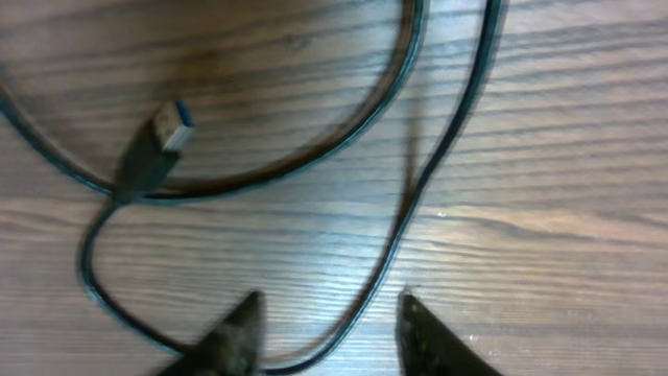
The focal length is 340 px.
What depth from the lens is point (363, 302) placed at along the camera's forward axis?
0.566 ft

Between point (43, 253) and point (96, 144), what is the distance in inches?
2.57

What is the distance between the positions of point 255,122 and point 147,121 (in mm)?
39

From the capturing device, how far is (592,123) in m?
0.133

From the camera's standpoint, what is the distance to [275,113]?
127 millimetres

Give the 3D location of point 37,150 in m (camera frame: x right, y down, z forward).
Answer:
(-0.115, -0.015, 0.130)

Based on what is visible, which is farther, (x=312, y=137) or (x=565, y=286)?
(x=565, y=286)

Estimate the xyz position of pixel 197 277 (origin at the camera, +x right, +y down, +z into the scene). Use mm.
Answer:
(-66, 42, 162)

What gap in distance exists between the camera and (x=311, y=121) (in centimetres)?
12.9

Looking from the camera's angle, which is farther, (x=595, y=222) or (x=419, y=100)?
(x=595, y=222)

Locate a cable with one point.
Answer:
(415, 196)

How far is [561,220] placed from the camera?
155 millimetres

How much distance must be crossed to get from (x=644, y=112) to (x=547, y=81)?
0.044 m

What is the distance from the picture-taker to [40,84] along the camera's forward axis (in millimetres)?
119

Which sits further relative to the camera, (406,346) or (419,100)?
(419,100)

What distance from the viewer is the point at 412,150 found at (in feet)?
0.446

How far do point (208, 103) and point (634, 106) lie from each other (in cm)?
16.3

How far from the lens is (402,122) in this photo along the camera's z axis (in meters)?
0.130
